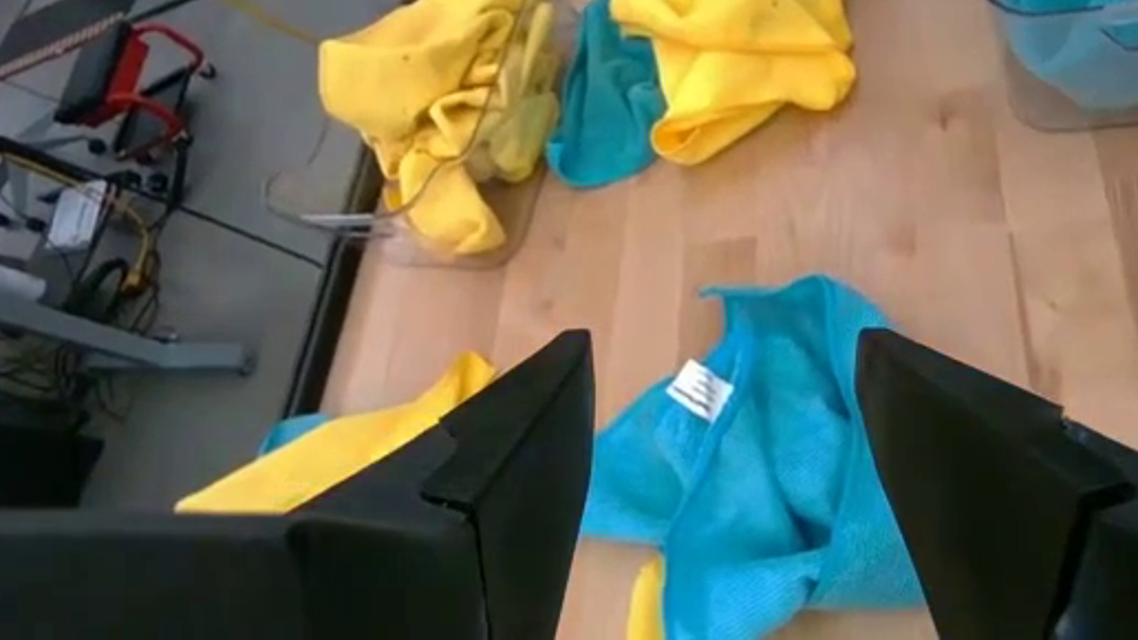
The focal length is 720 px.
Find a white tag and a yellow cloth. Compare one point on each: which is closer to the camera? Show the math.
White tag: at (700, 389), depth ≈ 33.8 cm
Yellow cloth: at (448, 58), depth ≈ 49.2 cm
Depths: 33.8 < 49.2
Closer: white tag
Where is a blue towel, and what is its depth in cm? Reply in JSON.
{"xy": [748, 488], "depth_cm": 32.7}
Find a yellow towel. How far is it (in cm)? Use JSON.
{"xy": [733, 1], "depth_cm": 44.9}
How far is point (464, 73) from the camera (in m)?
0.508
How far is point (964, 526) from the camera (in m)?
0.075
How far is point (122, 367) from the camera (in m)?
2.299
